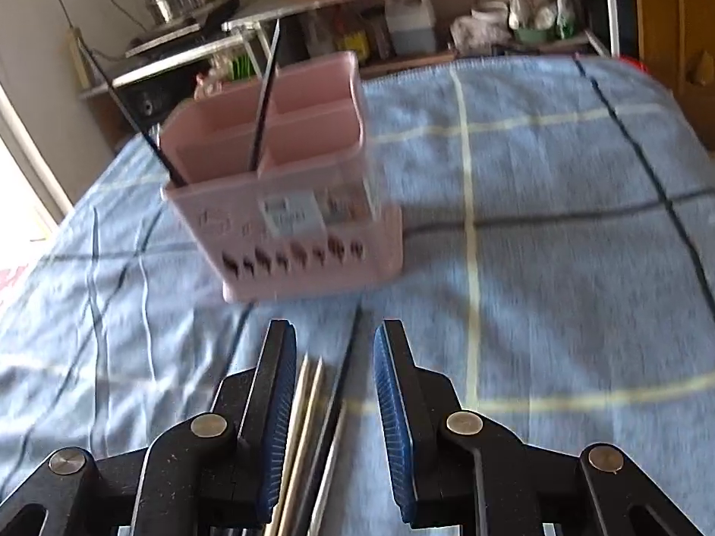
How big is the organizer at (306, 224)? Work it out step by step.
Actual span ≈ 17.4 cm
Edges: (245, 81), (308, 295)
Apparent span = √((308 − 245)² + (295 − 81)²) = 223 px
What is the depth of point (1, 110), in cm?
124.7
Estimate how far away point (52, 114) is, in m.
1.389
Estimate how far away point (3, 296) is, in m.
1.882
